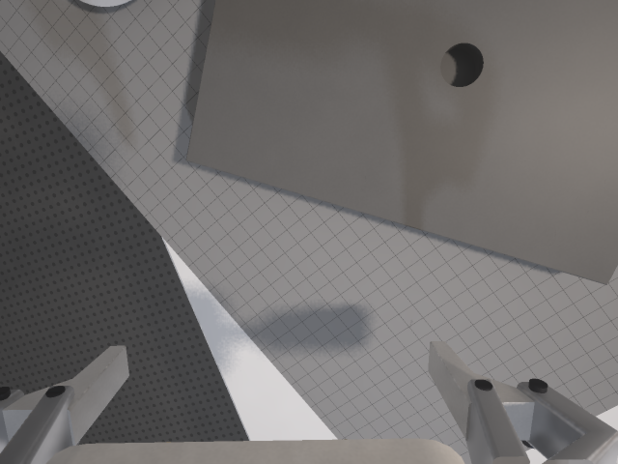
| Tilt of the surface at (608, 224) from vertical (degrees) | 90 |
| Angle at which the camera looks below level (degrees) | 74 |
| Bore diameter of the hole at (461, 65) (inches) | 0.6 |
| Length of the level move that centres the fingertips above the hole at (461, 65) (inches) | 4.6 |
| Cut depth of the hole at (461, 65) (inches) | 0.4 |
